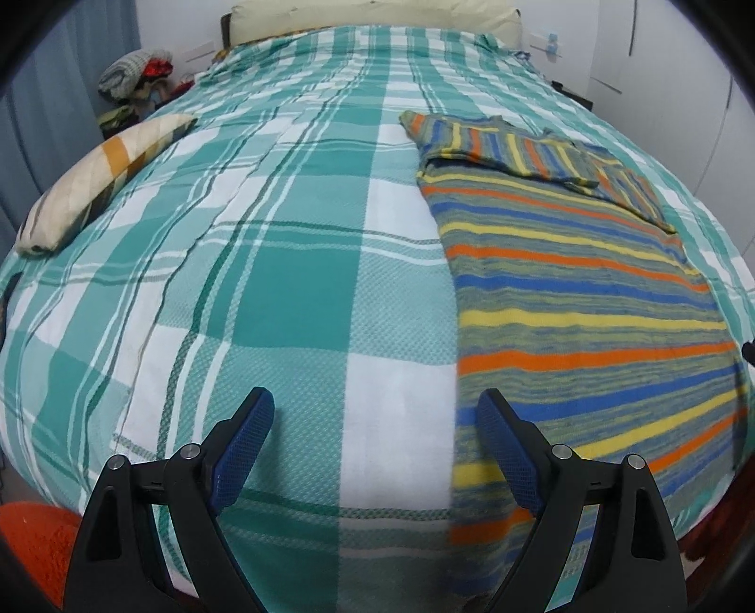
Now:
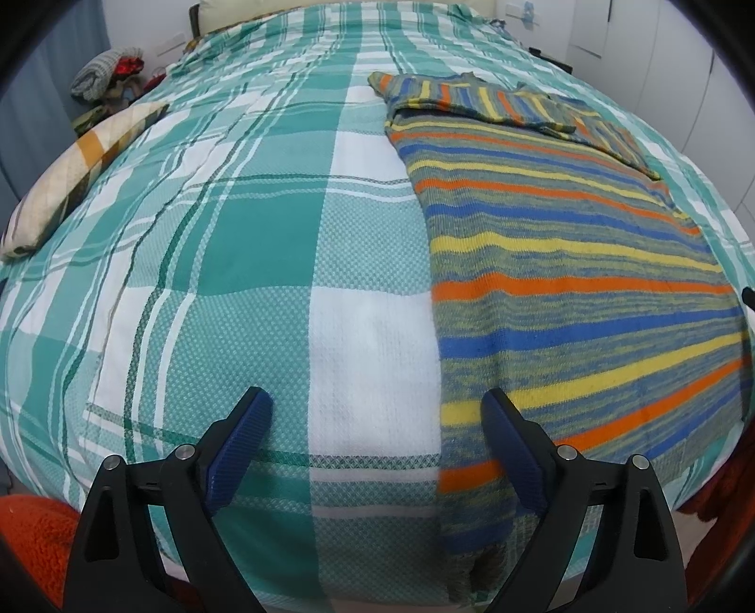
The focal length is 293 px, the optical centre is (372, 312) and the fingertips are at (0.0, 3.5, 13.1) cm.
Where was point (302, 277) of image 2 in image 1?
[338, 341]
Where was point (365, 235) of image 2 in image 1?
[399, 301]
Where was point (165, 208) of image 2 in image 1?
[196, 244]
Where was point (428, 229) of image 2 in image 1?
[457, 300]
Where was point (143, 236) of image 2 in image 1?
[174, 272]
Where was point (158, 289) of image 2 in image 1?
[192, 333]
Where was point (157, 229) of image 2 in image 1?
[189, 267]
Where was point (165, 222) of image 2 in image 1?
[197, 260]
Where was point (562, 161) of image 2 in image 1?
[584, 222]
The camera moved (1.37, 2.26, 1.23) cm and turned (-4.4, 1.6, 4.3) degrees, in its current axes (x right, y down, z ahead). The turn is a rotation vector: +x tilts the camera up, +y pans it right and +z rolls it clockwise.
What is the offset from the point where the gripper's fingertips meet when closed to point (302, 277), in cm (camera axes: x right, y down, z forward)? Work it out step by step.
Same point in image 1: (338, 341)
Lens distortion: small
With the camera's turn undone = (338, 341) rotated by (4.4, -1.6, -4.3) degrees = (331, 321)
Disparity in y = 321 − 277 = 44 px
Pixels from centre = 321 − 312 = 9 px
Depth = (focal length × move down − pixels from centre × move ahead) / disparity = (293 × 2.26 − 9 × 1.23) / 44 = (662.18 − 11.07) / 44 = 651.11 / 44 = 14.8 cm
Right of the camera = (x − centre x) × depth / focal length = (302 − 372) × 14.8 / 293 = -3.5 cm
Down from the camera = (y − centre y) × depth / focal length = (277 − 312) × 14.8 / 293 = -1.8 cm
From the fingertips = (right, down, depth) − fingertips = (-3.5, -1.8, 14.8) − (0.0, 3.5, 13.1) = (-3.5, -5.3, 1.7) cm
If I closed now, would that point be between the fingertips? no
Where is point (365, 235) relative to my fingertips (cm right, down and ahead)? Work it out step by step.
Same point in image 1: (399, 301)
Lens distortion: small
With the camera's turn undone = (399, 301) rotated by (4.4, -1.6, -4.3) degrees = (389, 277)
Disparity in y = 277 − 235 = 42 px
Pixels from centre = 277 − 312 = -35 px
Depth = (focal length × move down − pixels from centre × move ahead) / disparity = (293 × 2.26 − (-35) × 1.23) / 42 = (662.18 − (-43.05)) / 42 = 705.23 / 42 = 16.8 cm
Right of the camera = (x − centre x) × depth / focal length = (365 − 372) × 16.8 / 293 = -0.4 cm
Down from the camera = (y − centre y) × depth / focal length = (235 − 312) × 16.8 / 293 = -4.4 cm
From the fingertips = (right, down, depth) − fingertips = (-0.4, -4.4, 16.8) − (0.0, 3.5, 13.1) = (-0.4, -7.9, 3.7) cm
If I closed now, would that point be between the fingertips? no
